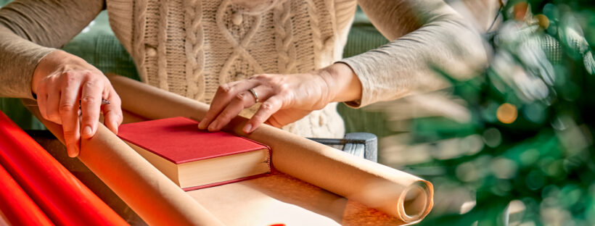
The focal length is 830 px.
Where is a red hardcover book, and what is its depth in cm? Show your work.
Location: (196, 153)
Edges: (117, 134), (270, 169)
Span in the image = √((270 − 117)² + (169 − 134)²) = 157 px
Real span ≈ 19.0 cm
Distance = focal length × real span ÷ span in the image = 830 × 19.0 ÷ 157 = 100.4 cm
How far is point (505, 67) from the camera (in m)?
0.582
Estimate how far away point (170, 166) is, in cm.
95.8
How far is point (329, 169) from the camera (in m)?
0.950
